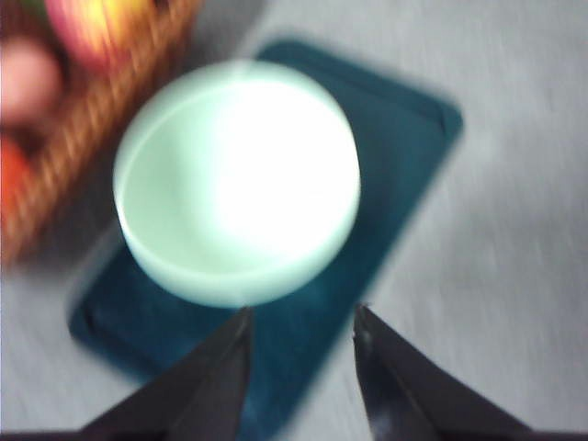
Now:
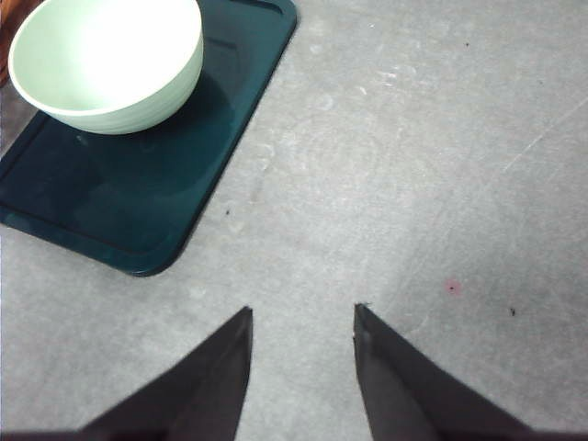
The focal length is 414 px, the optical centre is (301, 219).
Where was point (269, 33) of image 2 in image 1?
[422, 142]
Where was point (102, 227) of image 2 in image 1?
hidden
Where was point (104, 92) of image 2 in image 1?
[220, 207]
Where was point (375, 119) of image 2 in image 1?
[551, 295]
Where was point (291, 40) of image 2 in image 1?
[449, 155]
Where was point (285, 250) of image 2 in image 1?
out of view
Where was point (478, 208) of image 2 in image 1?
out of view
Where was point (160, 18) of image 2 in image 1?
[298, 132]
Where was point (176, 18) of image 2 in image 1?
[320, 141]
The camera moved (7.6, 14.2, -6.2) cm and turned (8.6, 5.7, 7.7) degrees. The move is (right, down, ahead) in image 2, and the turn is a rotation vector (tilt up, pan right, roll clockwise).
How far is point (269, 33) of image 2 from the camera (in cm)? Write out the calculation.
In image 1: (422, 142)
Lens distortion: small
With the camera's turn undone = (422, 142) rotated by (-8.6, -5.7, -7.7) degrees = (370, 194)
Parallax in y = 194 - 33 = 161 px
Pixels from centre = 194 - 219 = -25 px
Depth = (focal length × move down - pixels from centre × move ahead) / parallax = (414 × 14.2 - (-25) × (-6.2)) / 161 = (5878.8 - 155) / 161 = 5723.8 / 161 = 35.6 cm
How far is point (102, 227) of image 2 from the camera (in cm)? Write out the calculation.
In image 1: hidden, so can't triangulate
Estimated depth ≈ 29.1 cm
